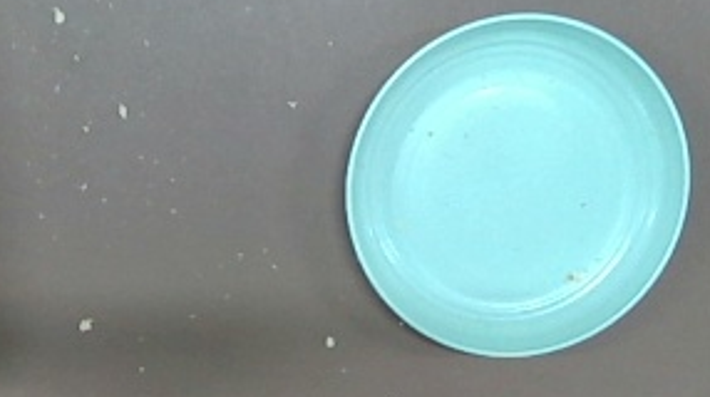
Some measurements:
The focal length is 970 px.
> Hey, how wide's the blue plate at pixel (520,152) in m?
about 0.197 metres
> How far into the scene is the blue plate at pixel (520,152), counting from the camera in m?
about 0.564 metres
